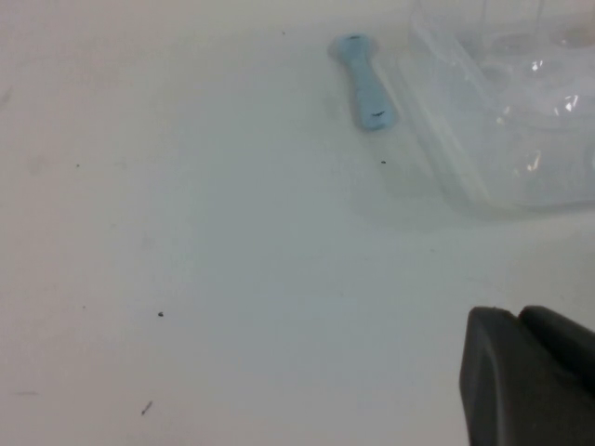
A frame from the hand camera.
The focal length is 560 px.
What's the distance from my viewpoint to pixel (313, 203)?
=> 329 millimeters from the camera.
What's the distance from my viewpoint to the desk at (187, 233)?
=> 323 millimeters from the camera.
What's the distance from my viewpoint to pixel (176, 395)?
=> 250 millimeters from the camera.
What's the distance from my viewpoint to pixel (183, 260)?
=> 307 millimeters from the camera.
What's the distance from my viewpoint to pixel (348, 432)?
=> 231 millimeters from the camera.
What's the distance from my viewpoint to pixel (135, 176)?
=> 365 millimeters from the camera.
